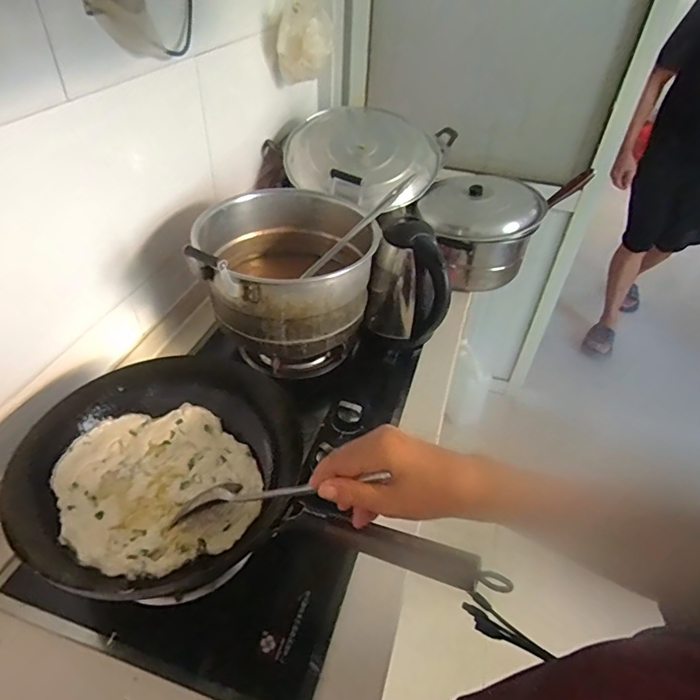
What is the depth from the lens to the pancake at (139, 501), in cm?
59.8
